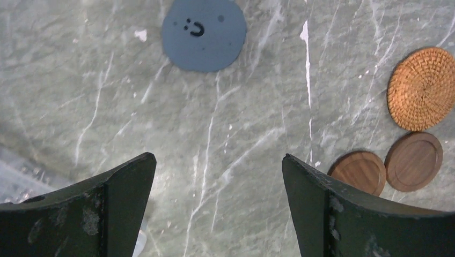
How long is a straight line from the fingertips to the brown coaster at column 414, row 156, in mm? 319 mm
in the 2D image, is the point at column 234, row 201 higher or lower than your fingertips lower
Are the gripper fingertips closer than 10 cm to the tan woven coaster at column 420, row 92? nope
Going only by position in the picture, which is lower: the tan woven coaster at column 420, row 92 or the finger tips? the finger tips
